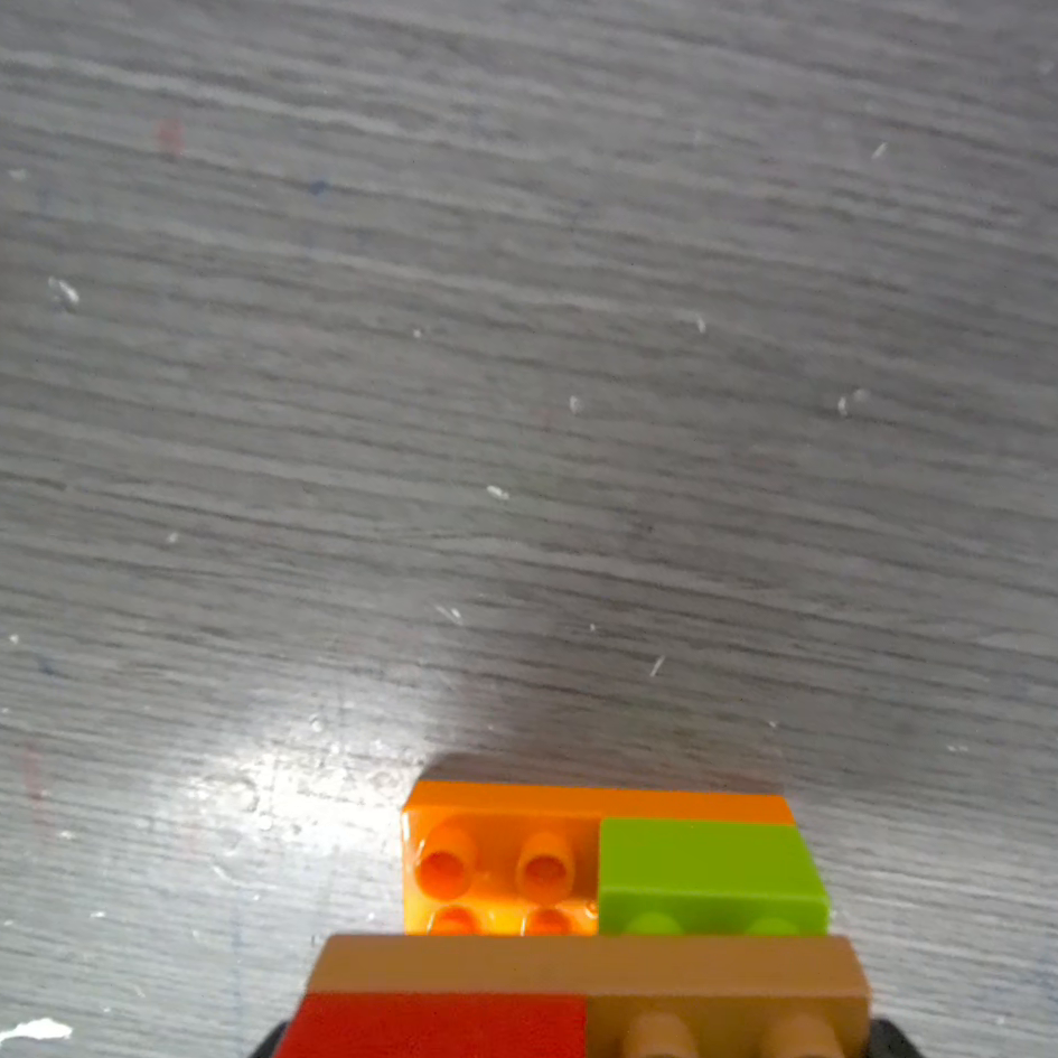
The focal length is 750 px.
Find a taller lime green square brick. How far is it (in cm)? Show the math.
Location: (692, 877)
Edges: (599, 876), (819, 877)
Apparent size = sqrt((819 - 599)**2 + (877 - 876)**2) = 220 px
Actual size ~ 2.9 cm
Depth = focal length * actual size / apparent size = 750 * 2.9 / 220 = 9.9 cm
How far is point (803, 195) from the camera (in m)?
0.104
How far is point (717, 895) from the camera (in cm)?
9.5
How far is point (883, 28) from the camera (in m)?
0.099
